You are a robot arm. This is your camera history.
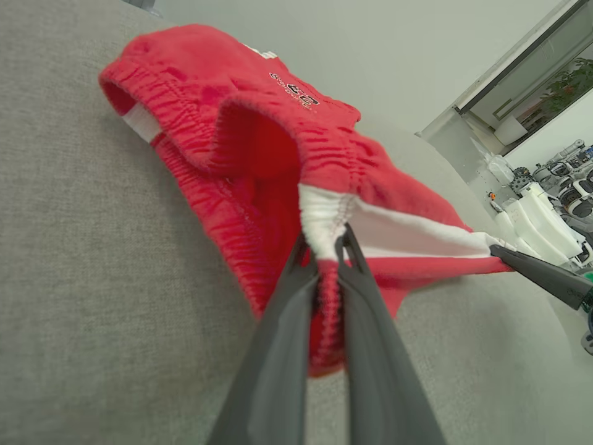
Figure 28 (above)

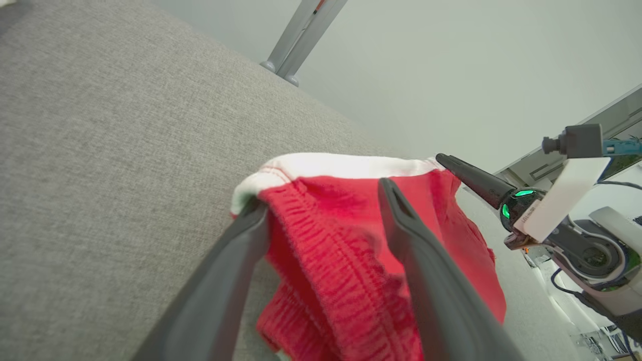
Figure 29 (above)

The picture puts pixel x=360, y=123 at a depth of 76 centimetres.
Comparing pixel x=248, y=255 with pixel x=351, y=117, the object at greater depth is pixel x=351, y=117.
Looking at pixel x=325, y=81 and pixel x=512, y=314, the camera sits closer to pixel x=512, y=314.
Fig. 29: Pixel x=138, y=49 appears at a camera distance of 17 centimetres.
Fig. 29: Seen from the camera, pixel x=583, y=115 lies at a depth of 83 centimetres.
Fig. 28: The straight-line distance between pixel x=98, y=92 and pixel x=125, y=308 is 13 centimetres.
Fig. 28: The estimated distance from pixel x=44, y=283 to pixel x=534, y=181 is 372 centimetres.
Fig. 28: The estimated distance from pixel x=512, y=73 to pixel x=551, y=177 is 192 centimetres.
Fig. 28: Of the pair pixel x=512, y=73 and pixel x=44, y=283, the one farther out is pixel x=512, y=73.
